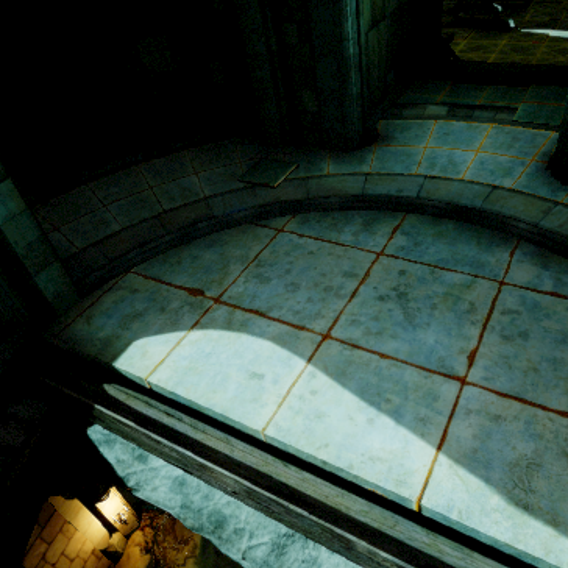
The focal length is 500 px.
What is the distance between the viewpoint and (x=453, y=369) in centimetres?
521

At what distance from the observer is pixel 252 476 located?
4.90 m

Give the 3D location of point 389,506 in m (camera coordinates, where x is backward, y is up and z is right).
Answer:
(-4.46, -1.99, 0.95)

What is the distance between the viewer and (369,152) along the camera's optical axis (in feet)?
28.8

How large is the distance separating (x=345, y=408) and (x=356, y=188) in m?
4.06

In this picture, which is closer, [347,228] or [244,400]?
[244,400]

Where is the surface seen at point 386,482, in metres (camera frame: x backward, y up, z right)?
(-4.45, -1.77, 0.92)

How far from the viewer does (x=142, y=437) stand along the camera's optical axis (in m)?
5.71

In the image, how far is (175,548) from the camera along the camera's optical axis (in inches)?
554

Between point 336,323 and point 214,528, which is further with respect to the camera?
point 214,528

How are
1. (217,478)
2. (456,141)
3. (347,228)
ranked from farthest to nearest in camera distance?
(456,141) → (347,228) → (217,478)

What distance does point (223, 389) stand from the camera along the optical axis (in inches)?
217

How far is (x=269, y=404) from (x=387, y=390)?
125 centimetres

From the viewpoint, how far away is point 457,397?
495cm

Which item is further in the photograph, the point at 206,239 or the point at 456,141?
the point at 456,141

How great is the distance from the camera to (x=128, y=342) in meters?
6.30

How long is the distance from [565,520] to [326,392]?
7.78 feet

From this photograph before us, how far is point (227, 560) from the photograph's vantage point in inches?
572

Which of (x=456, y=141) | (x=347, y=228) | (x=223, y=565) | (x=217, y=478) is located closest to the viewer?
(x=217, y=478)

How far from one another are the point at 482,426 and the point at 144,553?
1181cm

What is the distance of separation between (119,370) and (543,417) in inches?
183

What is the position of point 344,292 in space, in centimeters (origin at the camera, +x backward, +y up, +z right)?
(-633, -11, 77)

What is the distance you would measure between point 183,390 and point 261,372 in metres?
0.88
